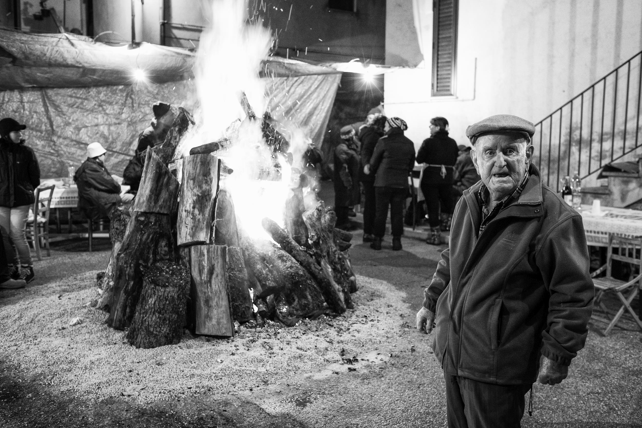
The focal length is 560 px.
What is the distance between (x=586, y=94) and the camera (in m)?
10.8

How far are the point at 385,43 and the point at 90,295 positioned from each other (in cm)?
1179

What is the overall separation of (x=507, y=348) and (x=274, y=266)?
3807mm

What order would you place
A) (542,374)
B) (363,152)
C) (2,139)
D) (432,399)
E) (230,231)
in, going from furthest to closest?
(363,152), (2,139), (230,231), (432,399), (542,374)

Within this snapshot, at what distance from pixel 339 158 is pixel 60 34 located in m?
5.76

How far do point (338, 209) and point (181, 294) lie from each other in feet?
23.6

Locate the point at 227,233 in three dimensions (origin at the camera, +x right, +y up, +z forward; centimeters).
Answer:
(-96, -20, 575)

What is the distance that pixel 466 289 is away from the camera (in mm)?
2461

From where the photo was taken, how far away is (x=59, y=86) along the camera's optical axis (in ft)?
34.1

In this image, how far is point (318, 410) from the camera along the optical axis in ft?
12.9

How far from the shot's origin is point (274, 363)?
4.72 m

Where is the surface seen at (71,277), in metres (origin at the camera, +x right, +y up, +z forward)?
(-3.45, -0.88, 7.72)

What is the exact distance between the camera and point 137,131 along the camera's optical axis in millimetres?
11037

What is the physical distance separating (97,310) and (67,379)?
1745 mm

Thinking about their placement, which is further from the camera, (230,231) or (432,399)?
(230,231)

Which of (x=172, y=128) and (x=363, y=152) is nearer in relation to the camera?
(x=172, y=128)

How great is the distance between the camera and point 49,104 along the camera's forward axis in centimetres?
1042

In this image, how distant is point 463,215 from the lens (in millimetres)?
2670

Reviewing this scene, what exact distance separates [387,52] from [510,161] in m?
12.3

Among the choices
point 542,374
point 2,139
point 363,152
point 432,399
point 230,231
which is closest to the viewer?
point 542,374

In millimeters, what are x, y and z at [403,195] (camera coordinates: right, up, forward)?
(1495, 327, 10117)

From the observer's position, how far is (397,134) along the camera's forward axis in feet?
32.7
